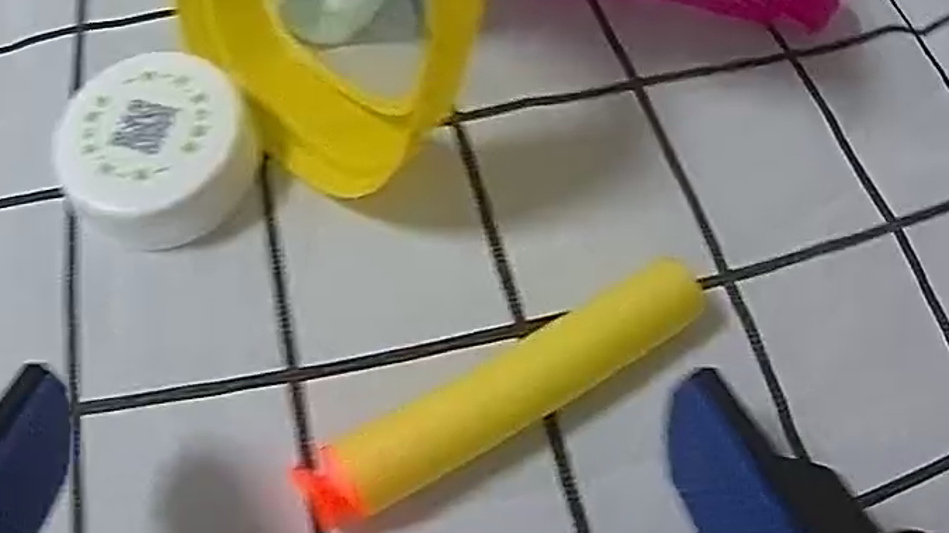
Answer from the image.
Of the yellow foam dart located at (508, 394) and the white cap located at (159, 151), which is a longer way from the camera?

the white cap

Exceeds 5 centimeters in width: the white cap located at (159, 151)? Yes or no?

no

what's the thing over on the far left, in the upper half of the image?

It's a round white cap or small tub with a dark square print and green marks on top.

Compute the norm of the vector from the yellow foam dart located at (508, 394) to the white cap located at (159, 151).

around 7.5 centimeters

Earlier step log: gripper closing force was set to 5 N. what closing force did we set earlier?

The gripper closing force was set to 5 N.

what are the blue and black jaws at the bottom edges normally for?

Gripping and picking up objects

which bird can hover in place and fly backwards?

A hummingbird

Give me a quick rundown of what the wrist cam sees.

A white surface with a black grid pattern has a yellow cylinder with an orange-red end lying between two blue and black gripper fingers. Behind it are a round white lid-like object with printing on top and a yellow piece with an opening in it. Part of something bright pink shows at the top edge.

